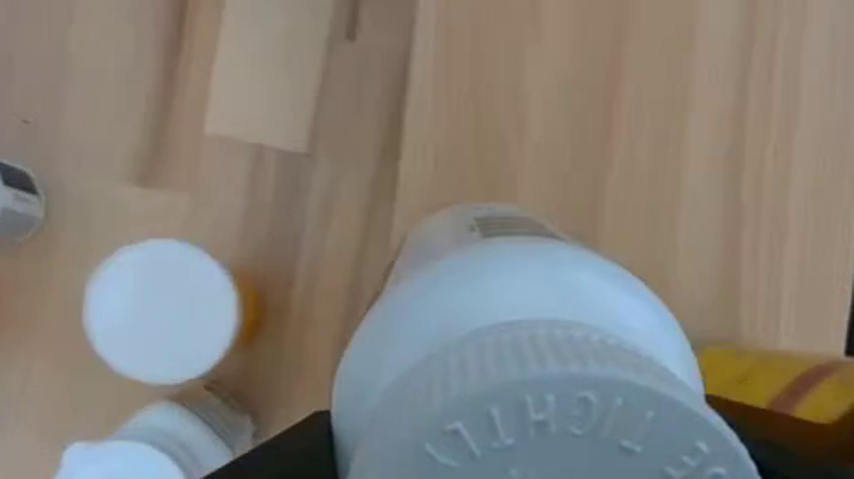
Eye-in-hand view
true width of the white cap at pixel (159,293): 45 millimetres
